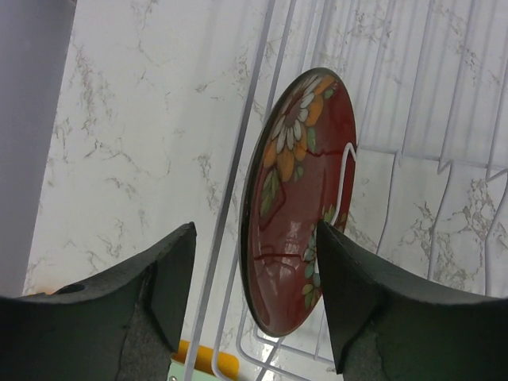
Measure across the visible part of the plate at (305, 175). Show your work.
True size ~ 14.1 cm
Opposite edges: (269, 334), (323, 68)
Size in the image = sqrt((323 - 269)**2 + (334 - 68)**2) = 271 px
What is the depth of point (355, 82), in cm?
27.4
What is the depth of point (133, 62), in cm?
33.6
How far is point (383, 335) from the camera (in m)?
0.067
